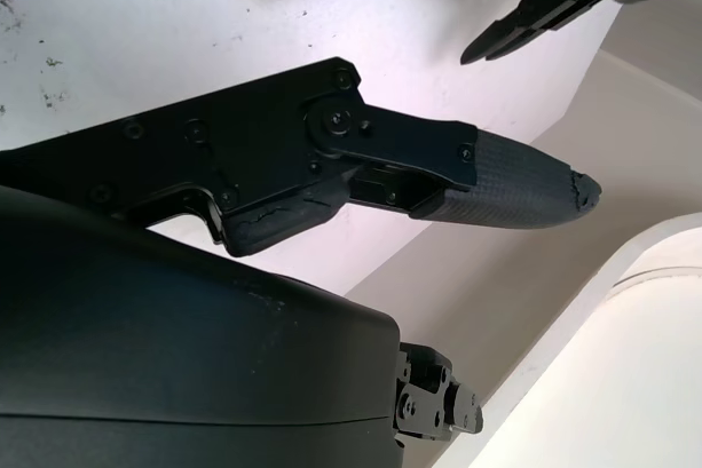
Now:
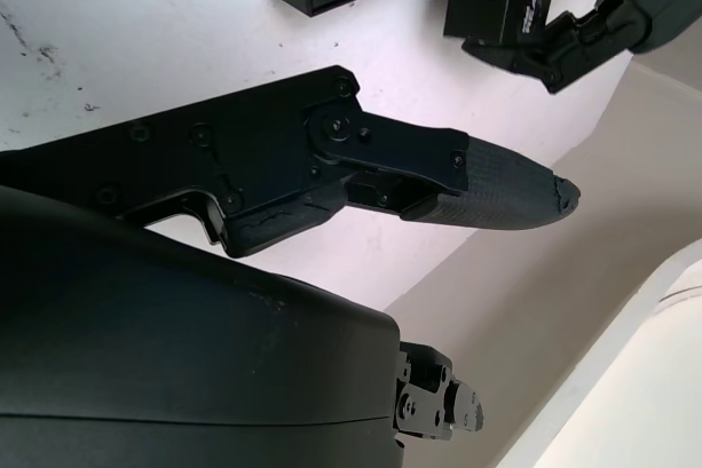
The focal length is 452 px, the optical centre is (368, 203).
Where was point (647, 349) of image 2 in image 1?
[605, 326]
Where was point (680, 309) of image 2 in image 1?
[638, 289]
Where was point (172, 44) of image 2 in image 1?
[137, 2]
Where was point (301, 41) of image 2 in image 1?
[269, 8]
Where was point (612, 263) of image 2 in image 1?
[576, 245]
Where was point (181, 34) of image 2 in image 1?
out of view
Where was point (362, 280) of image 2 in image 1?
[332, 254]
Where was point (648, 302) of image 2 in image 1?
[608, 282]
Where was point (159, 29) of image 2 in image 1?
out of view
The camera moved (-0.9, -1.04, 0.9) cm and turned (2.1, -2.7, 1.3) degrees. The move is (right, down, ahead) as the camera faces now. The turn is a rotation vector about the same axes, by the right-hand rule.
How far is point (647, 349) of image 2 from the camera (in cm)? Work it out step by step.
In image 1: (605, 326)
Lens distortion: small
Corrected for the turn = (605, 326) rotated by (-2.1, 2.7, -1.3) degrees = (639, 342)
Parallax in x = 639 − 647 = -8 px, too small to triangulate
Depth ≈ 77.2 cm
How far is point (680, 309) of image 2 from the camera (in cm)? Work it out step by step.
In image 1: (638, 289)
Lens distortion: small
Corrected for the turn = (638, 289) rotated by (-2.1, 2.7, -1.3) degrees = (672, 303)
Parallax in x = 672 − 680 = -8 px, too small to triangulate
Depth ≈ 80.7 cm
